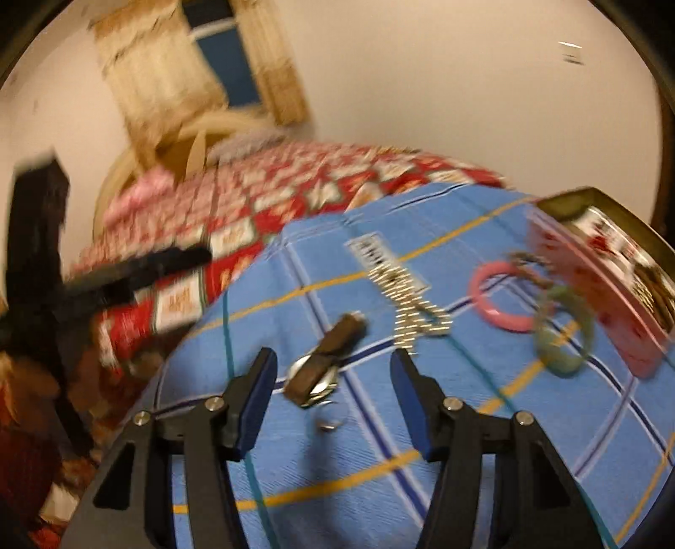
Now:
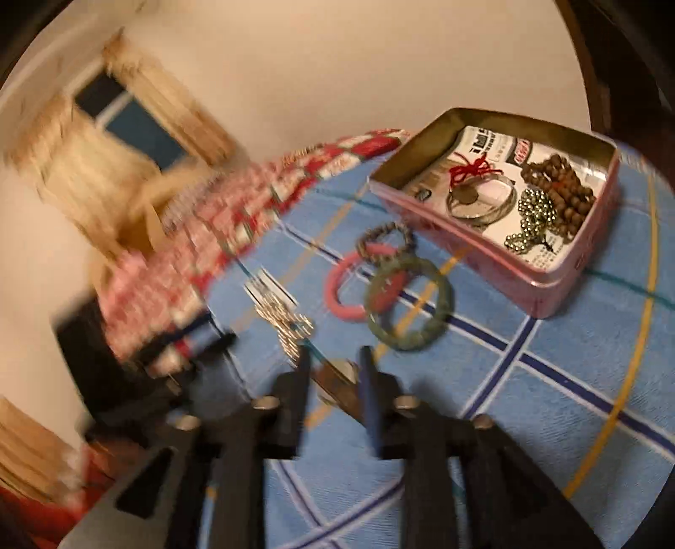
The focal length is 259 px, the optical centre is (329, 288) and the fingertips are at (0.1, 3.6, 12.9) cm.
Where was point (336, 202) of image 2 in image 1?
[467, 209]
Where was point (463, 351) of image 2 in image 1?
[599, 387]
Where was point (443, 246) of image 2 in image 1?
[584, 294]
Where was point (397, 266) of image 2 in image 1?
[559, 295]
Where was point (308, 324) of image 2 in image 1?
[446, 316]
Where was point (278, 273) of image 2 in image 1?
[399, 248]
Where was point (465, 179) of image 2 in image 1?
[597, 249]
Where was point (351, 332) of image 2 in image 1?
[502, 339]
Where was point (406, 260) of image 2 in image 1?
[568, 293]
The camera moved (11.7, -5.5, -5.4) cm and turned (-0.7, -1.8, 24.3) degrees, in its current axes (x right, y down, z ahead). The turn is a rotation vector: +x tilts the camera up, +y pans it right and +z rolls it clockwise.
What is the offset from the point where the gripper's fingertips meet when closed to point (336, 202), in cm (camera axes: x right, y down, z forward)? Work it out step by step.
Match in image 1: (467, 209)
Lens distortion: too large to triangulate
Estimated depth ≈ 32.4 cm
Right of the camera ≈ 0.9 cm
Down from the camera ≈ -11.1 cm
Offset = (right, down, depth) - fingertips = (0.9, -11.1, 32.4) - (0.1, 3.6, 12.9) = (0.8, -14.7, 19.5) cm
If I closed now, would that point be between the fingertips? no
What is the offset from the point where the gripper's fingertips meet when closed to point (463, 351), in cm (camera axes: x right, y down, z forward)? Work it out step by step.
Match in image 1: (599, 387)
Lens distortion: too large to triangulate
Estimated depth ≈ 14.1 cm
Right of the camera ≈ 8.2 cm
Down from the camera ≈ 3.9 cm
Offset = (right, down, depth) - fingertips = (8.2, 3.9, 14.1) - (0.1, 3.6, 12.9) = (8.1, 0.3, 1.2) cm
If I closed now, would that point be between the fingertips? no
